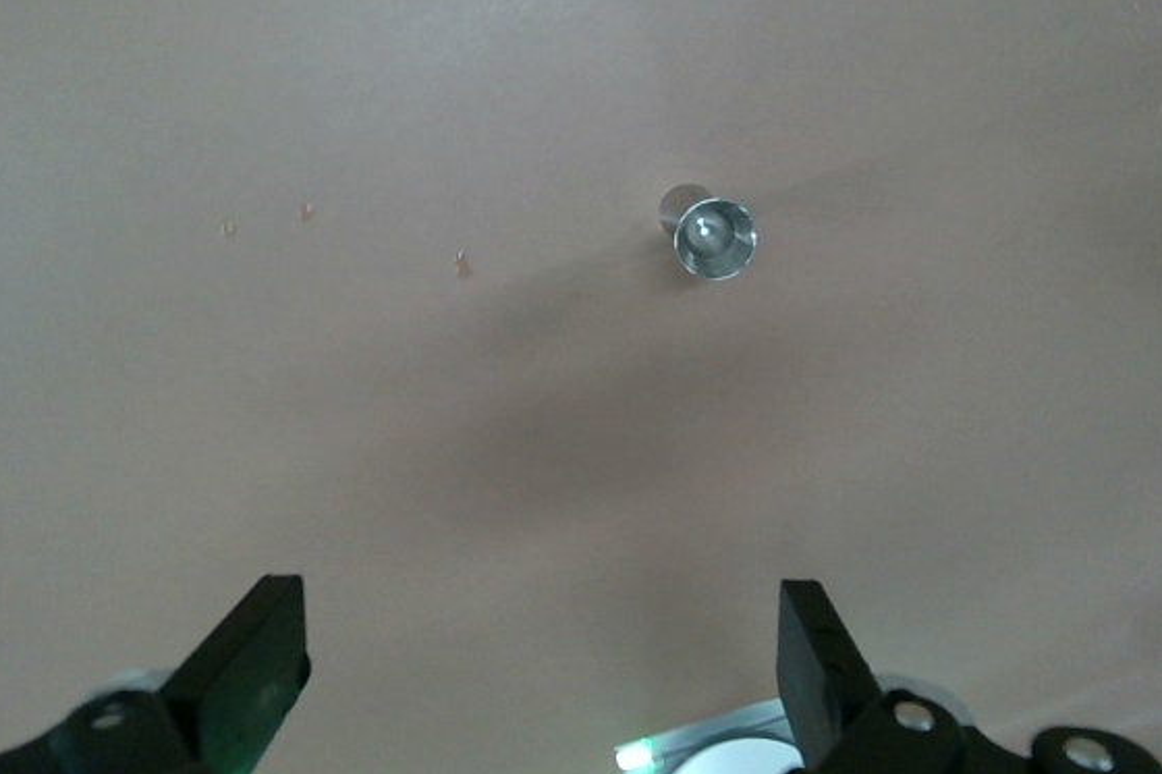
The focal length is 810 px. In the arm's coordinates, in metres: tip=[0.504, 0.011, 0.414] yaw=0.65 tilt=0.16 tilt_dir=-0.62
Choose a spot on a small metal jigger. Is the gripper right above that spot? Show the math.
Small metal jigger: pixel (714, 241)
Going straight down, the gripper lands at: (552, 233)
Offset right in the image ≈ 0.116 m
Offset up in the image ≈ -0.011 m
Image right, in the arm's axes = (cos(yaw), sin(yaw)) = (cos(0.65), sin(0.65)) = (0.796, 0.605)
Image up, in the arm's axes = (-sin(yaw), cos(yaw)) = (-0.605, 0.796)
Move = offset right × image right + offset up × image up = 0.116 × (0.796, 0.605) + (-0.011) × (-0.605, 0.796) = (0.099, 0.061) m
New position = tip + move = (0.504, 0.011) + (0.099, 0.061) = (0.603, 0.072) m
Length of the move = √(0.099² + 0.061²) = 0.116 m
Lined up (within 0.02 m)? 0.116 ≥ 0.02, so no
